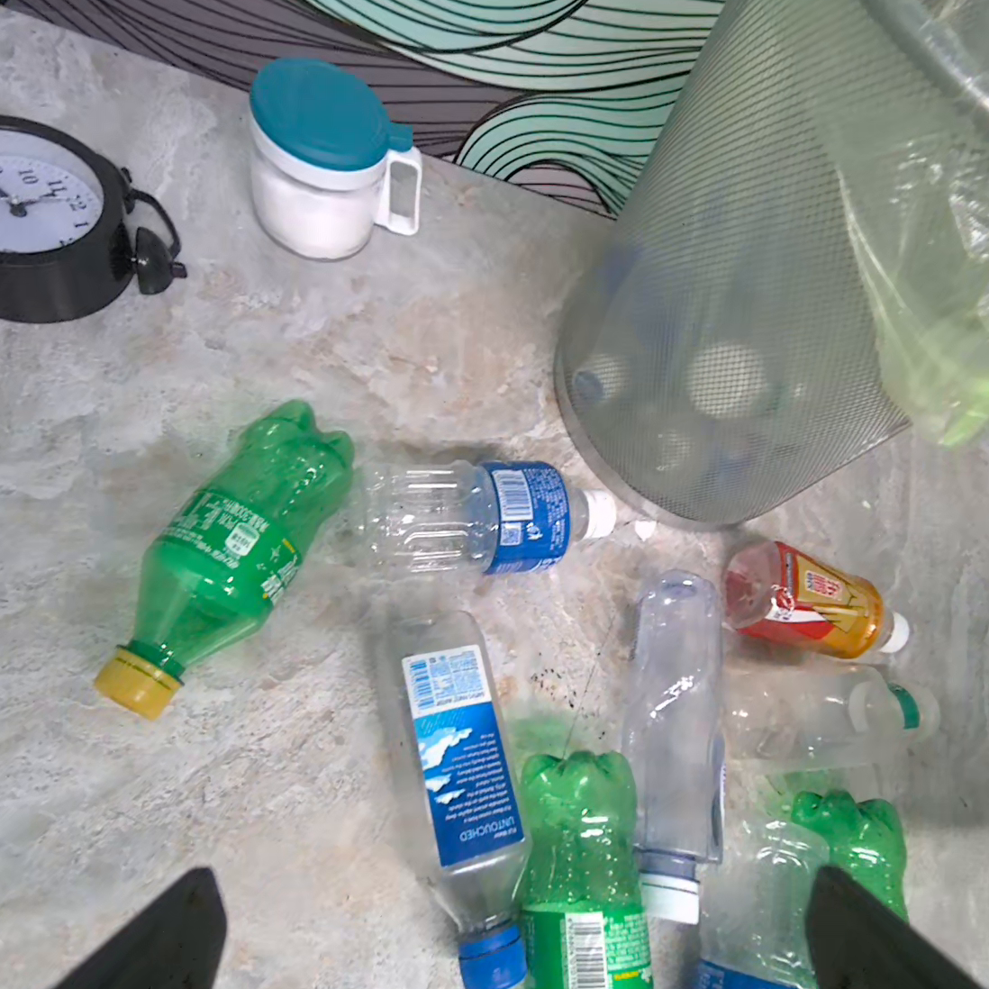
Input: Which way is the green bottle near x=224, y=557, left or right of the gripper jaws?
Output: left
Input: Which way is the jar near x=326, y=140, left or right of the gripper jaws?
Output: left
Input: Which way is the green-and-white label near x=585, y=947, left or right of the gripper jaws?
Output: right
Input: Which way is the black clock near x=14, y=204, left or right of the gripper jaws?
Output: left
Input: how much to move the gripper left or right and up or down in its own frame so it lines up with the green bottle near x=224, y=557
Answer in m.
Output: 0.13 metres to the left, then 0.04 metres down
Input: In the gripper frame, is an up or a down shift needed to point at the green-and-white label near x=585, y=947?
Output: down
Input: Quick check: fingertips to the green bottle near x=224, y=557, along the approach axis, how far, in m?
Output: 0.19 metres
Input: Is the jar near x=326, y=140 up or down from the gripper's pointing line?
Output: up
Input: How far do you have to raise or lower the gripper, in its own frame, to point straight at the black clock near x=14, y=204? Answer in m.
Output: 0.09 metres up
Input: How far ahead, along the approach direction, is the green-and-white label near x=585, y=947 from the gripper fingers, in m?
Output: 0.11 metres
